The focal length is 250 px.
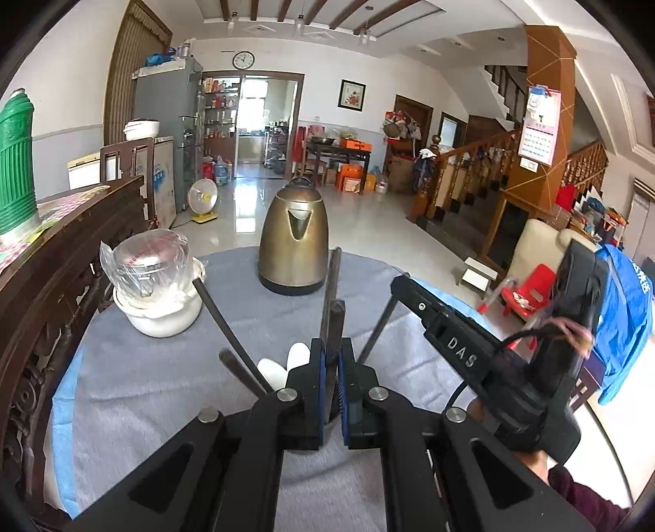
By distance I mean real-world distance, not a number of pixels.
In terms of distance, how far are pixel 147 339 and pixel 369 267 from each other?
1.842ft

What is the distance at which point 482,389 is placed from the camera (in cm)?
10.6

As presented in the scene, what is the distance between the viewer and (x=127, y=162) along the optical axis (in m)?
0.959

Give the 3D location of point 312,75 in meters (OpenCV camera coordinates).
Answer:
(-0.244, -3.531, 3.246)

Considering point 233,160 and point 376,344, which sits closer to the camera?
point 376,344

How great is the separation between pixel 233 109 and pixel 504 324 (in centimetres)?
467.5

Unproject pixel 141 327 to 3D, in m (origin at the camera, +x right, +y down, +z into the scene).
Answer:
(-0.317, 0.079, 0.341)

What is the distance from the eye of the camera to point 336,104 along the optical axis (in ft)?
12.063

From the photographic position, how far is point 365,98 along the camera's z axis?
145.75 inches

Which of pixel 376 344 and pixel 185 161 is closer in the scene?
pixel 376 344

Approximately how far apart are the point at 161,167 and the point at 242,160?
2.846m

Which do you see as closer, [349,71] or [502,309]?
[502,309]

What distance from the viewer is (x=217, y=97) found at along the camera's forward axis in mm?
3076

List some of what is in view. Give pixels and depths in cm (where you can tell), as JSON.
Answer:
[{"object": "dark wooden sideboard", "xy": [61, 262]}, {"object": "dark flat utensil handle", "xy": [336, 317]}, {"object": "green thermos", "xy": [16, 163]}, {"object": "plastic-wrapped glass jar", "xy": [151, 270]}, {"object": "brass-coloured kettle", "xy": [292, 245], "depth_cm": 48.0}, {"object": "thin dark handle", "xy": [374, 331]}]

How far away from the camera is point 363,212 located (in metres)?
3.177

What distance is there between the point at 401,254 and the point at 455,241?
0.769 m

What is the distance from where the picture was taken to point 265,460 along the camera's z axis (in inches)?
2.23

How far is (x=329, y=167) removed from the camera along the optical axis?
4.038 m
